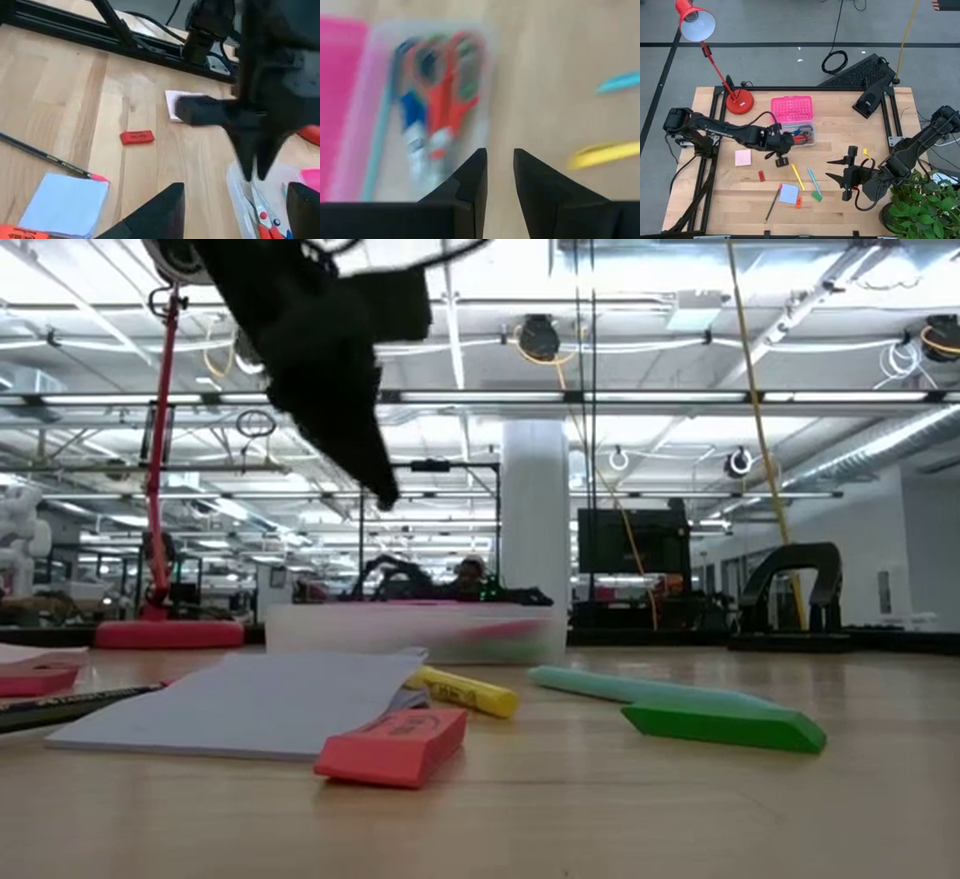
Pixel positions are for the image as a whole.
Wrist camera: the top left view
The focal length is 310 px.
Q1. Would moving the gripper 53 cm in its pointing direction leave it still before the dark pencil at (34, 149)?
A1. no

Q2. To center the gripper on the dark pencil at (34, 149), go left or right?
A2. Left for the dark pencil at (34, 149).

